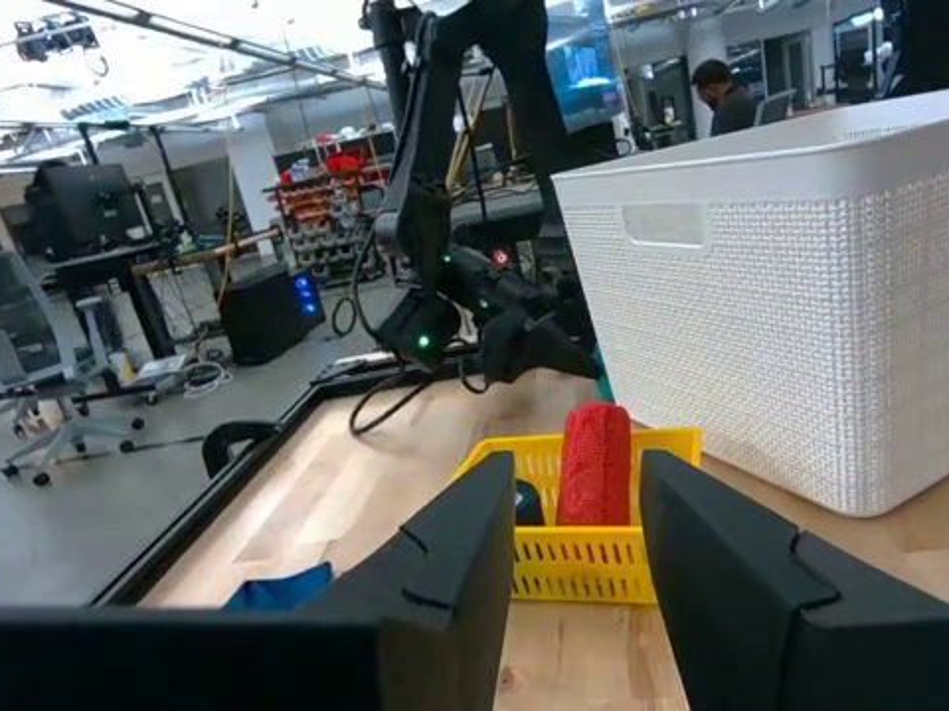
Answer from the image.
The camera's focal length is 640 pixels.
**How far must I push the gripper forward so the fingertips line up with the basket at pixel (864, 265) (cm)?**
20.6 centimeters

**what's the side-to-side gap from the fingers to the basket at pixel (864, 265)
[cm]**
15.3 centimeters right

